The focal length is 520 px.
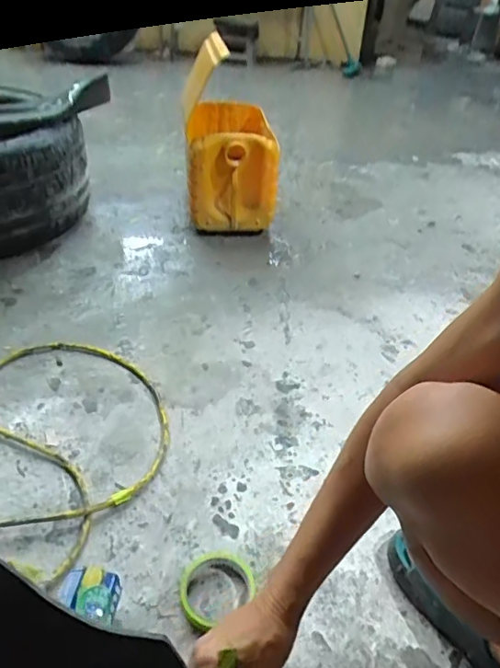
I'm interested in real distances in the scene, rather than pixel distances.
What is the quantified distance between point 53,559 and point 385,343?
2.280 feet

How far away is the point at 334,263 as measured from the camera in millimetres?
1271

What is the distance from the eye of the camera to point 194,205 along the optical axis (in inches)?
48.82

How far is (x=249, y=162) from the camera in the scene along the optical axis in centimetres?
123.9

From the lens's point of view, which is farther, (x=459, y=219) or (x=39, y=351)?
(x=459, y=219)

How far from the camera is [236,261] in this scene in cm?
128.5

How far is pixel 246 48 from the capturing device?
2565mm

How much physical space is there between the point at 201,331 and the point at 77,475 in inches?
15.09

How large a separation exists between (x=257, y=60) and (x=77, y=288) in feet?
6.410

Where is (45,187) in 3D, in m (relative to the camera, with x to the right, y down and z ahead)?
(-0.468, -0.335, 1.178)

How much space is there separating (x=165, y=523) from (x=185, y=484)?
65 mm

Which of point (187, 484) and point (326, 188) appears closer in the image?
point (187, 484)

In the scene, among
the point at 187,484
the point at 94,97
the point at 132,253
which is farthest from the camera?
the point at 94,97

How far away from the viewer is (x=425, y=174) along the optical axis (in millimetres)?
1791

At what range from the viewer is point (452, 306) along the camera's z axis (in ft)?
3.758

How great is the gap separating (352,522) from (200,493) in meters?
0.319

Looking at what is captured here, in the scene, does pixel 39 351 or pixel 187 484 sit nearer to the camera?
pixel 187 484

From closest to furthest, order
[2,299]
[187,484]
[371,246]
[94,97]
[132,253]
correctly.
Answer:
[187,484], [2,299], [132,253], [371,246], [94,97]

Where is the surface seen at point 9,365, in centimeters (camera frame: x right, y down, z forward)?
(-42.5, 5.6, 91.1)

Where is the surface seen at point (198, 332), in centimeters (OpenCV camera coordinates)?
(-10.4, -0.3, 102.7)

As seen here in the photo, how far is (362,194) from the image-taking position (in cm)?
158.8

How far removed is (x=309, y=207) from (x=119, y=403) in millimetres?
886

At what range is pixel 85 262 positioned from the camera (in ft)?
3.910
